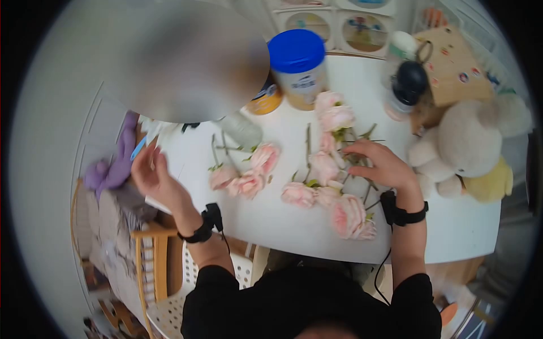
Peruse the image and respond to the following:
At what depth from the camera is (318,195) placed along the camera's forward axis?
0.344 metres

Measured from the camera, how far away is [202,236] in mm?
313

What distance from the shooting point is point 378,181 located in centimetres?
27.1

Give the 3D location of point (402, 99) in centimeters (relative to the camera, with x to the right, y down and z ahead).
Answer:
(28.5, -16.2, 28.7)

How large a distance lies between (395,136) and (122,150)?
328.6cm

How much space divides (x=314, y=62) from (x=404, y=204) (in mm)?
311

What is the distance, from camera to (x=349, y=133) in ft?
1.232

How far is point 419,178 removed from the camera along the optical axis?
0.272m

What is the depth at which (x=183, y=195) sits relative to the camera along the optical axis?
26.5 centimetres

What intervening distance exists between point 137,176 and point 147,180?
0.023 metres

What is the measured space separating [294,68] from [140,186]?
0.350 m

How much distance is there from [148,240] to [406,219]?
5.163 ft

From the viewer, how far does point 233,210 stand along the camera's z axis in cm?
45.6

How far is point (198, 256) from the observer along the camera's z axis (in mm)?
320

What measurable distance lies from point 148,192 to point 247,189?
9.12 inches

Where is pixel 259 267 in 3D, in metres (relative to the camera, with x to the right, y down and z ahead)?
(-0.061, 0.373, 0.600)

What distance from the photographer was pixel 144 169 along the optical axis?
24.2cm

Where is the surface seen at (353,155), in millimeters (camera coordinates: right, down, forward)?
(176, -36, 363)
